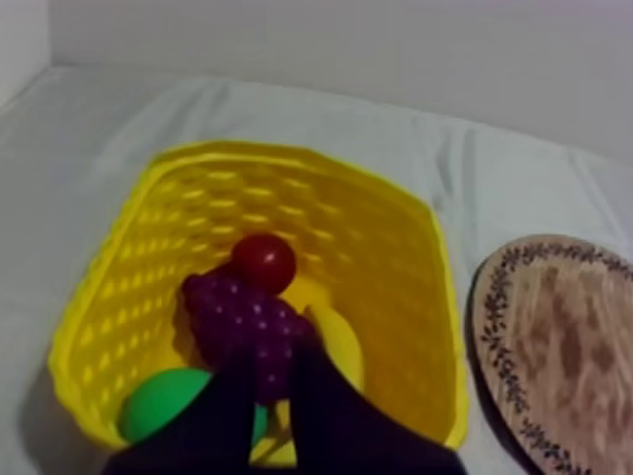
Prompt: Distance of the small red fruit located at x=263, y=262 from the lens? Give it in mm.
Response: That's 339 mm.

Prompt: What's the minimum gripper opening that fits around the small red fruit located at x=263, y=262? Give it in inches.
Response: 1.8 in, roughly.

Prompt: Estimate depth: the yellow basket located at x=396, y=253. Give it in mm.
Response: Maybe 321 mm.

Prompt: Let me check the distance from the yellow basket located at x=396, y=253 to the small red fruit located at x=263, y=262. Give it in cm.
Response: Straight line: 9.1 cm.

